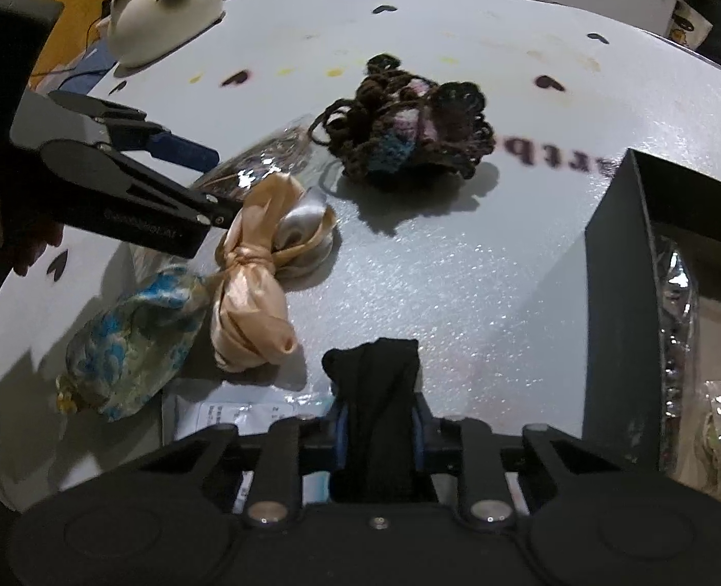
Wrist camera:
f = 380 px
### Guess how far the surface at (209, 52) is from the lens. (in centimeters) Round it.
37

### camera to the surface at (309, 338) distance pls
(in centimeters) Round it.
19

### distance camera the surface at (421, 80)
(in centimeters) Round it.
20

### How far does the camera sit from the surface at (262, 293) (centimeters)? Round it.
17

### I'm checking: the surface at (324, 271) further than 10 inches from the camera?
No

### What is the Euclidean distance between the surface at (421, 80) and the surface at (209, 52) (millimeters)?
324

